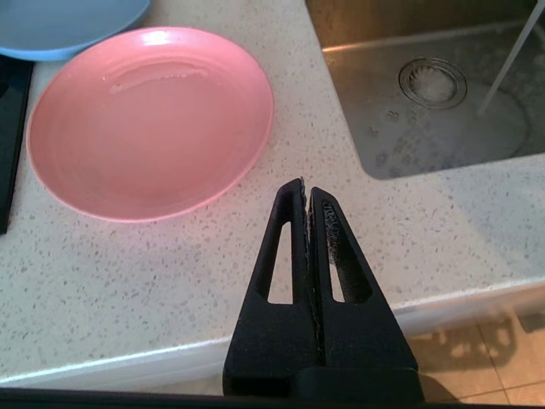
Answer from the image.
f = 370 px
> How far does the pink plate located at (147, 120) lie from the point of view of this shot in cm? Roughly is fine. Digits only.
34
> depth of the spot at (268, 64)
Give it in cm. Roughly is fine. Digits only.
35
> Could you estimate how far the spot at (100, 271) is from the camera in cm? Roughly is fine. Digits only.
27
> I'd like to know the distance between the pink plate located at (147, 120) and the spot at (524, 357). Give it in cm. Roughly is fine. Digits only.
108
